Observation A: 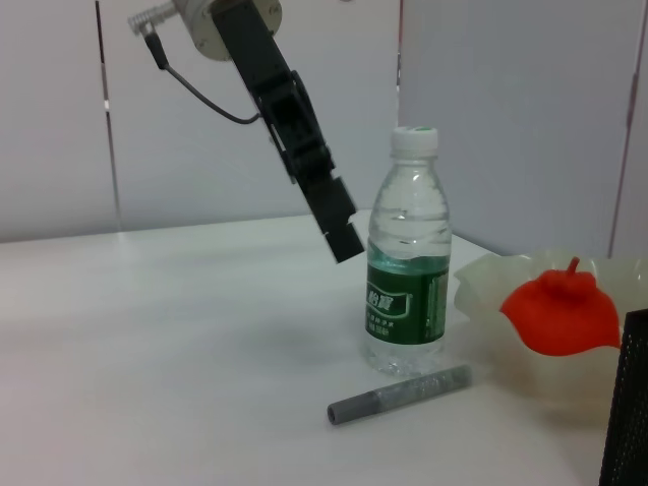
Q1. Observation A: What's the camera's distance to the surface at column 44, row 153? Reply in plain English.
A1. The surface at column 44, row 153 is at a depth of 76.1cm.

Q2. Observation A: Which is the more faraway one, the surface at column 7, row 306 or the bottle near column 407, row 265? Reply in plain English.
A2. Ranking the surface at column 7, row 306 and the bottle near column 407, row 265 by depth, the farther comes out as the surface at column 7, row 306.

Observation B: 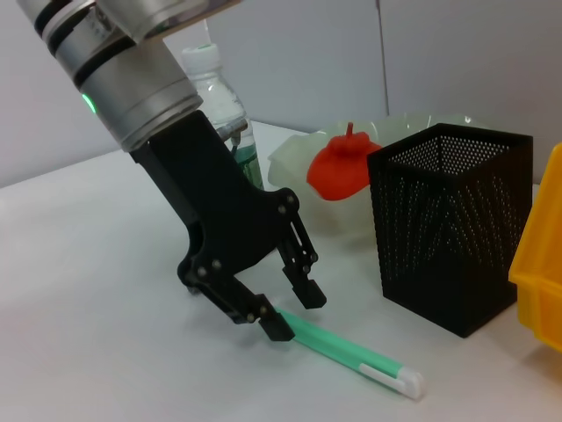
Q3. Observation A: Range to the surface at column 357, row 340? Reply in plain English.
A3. The surface at column 357, row 340 has a depth from the camera of 50.3cm.

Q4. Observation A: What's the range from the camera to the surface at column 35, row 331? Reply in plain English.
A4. Judging by eye, the surface at column 35, row 331 is 51.8cm from the camera.

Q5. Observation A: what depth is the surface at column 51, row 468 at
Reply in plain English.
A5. In camera coordinates, the surface at column 51, row 468 has a depth of 34.7cm.

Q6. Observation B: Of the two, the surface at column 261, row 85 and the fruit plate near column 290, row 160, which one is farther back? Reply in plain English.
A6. Between the surface at column 261, row 85 and the fruit plate near column 290, row 160, the object deeper in the scene is the surface at column 261, row 85.

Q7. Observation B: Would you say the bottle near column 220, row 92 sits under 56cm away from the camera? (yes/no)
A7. Yes

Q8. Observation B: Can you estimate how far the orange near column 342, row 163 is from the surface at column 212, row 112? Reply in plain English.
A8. The surface at column 212, row 112 and the orange near column 342, row 163 sit about 13.0cm from each other.

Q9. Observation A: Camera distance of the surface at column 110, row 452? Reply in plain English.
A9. The distance from the camera to the surface at column 110, row 452 is 36.1cm.

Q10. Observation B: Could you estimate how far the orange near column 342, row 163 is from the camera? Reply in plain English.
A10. In camera coordinates, the orange near column 342, row 163 has a depth of 49.2cm.

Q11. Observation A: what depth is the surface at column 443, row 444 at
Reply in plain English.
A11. The range from the camera to the surface at column 443, row 444 is 37.1cm.

